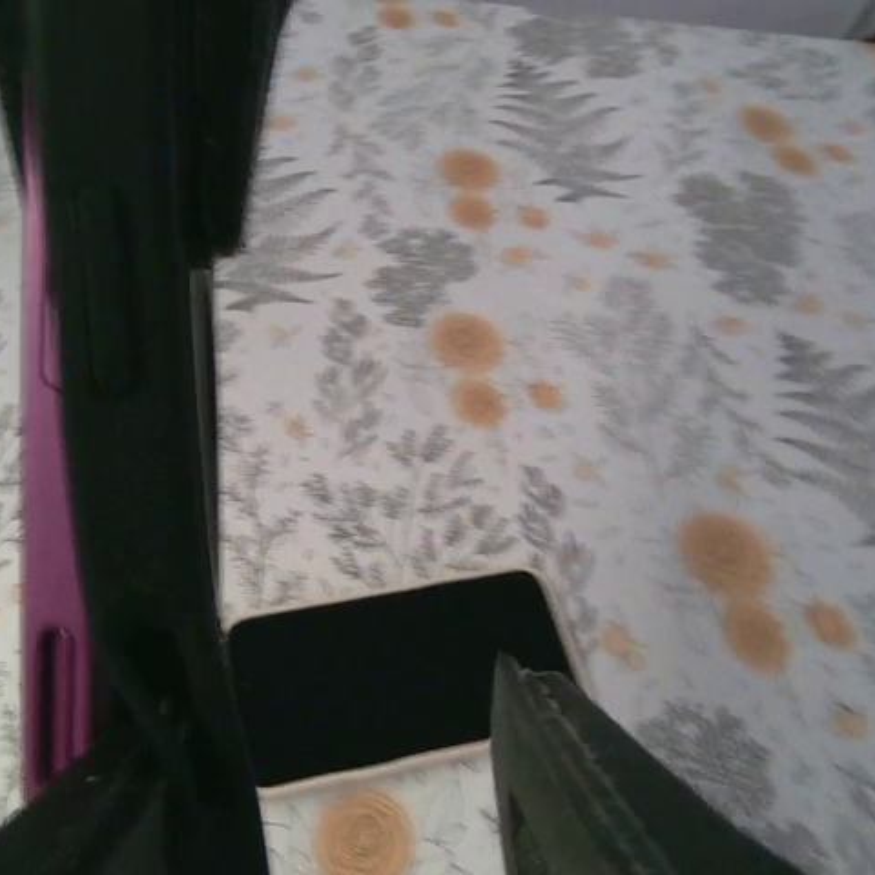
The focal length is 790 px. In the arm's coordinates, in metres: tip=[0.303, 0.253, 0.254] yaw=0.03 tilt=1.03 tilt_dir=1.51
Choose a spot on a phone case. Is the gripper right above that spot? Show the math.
Phone case: pixel (51, 584)
Where the gripper would land: below the image
Gap right in the image ~ -0.033 m
Gap up in the image ~ 0.004 m
Image right, in the arm's axes = (cos(yaw), sin(yaw)) = (cos(0.03), sin(0.03)) = (1.000, 0.030)
Image up, in the arm's axes = (-sin(yaw), cos(yaw)) = (-0.030, 1.000)
Move = gap right * image right + gap up * image up = -0.033 * (1.000, 0.030) + 0.004 * (-0.030, 1.000) = (-0.033, 0.003) m
Target = tip + move = (0.303, 0.253) + (-0.033, 0.003) = (0.270, 0.256) m
Length of the move = sqrt((-0.033)**2 + 0.003**2) = 0.033 m
Lined up (within 0.02 m)? 0.033 >= 0.02, so no
